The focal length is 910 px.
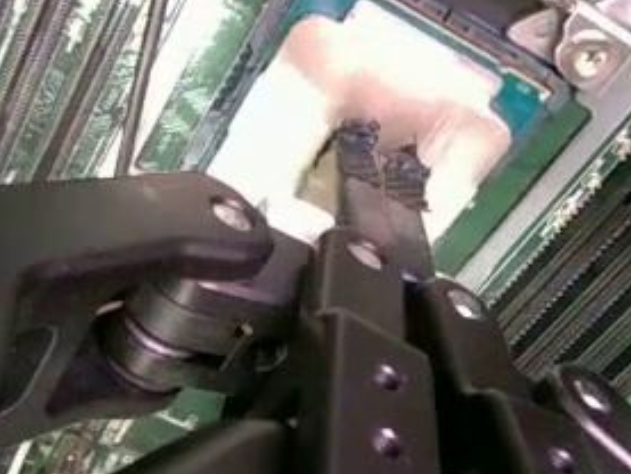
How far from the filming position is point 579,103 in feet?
0.518

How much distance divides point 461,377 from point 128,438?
0.406 feet

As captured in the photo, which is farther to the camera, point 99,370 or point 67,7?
point 67,7

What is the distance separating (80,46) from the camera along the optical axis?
0.154m

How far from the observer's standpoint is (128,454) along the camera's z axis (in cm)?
21.4

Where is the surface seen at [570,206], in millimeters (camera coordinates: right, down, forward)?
(48, -6, 171)

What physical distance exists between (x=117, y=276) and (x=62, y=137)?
2.94 inches

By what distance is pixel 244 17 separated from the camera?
5.94 inches

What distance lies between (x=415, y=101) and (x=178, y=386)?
0.216ft

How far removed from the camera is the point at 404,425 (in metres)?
0.086

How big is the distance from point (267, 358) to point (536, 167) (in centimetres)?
7.5

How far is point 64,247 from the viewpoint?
91 mm

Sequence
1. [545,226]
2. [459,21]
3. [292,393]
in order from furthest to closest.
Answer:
[545,226] > [459,21] > [292,393]

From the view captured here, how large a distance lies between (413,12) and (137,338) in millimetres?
73

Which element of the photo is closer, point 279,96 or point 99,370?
point 99,370

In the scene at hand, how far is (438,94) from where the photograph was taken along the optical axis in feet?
0.491

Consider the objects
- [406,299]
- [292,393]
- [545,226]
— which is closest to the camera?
[292,393]

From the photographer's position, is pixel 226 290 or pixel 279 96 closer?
pixel 226 290

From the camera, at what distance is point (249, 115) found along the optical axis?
154 millimetres

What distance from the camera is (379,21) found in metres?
0.145

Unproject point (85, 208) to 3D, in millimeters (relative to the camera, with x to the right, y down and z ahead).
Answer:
(-25, -3, 99)

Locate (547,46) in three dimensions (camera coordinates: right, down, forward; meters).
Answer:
(0.038, -0.031, 0.152)
